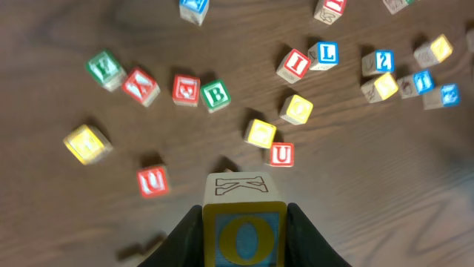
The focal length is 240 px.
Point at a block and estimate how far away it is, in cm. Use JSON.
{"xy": [244, 207], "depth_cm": 7.8}
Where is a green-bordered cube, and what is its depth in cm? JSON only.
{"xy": [104, 67], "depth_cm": 27.6}
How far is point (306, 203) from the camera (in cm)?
34.5
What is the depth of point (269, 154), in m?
0.31
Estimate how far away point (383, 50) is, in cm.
34.1
